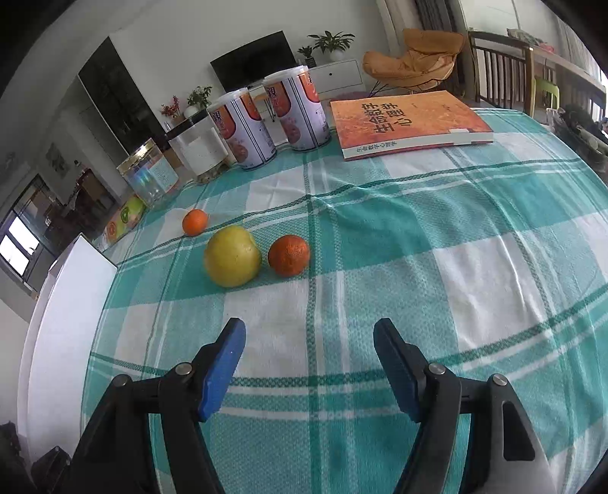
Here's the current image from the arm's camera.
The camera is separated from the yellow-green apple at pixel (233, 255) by seventeen centimetres.
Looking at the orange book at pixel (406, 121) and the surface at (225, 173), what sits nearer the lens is the orange book at pixel (406, 121).
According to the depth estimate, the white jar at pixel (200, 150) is thirty-two centimetres from the camera.
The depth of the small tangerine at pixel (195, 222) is twenty-six centimetres.
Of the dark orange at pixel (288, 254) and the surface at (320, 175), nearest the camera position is the dark orange at pixel (288, 254).
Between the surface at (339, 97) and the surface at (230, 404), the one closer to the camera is the surface at (230, 404).
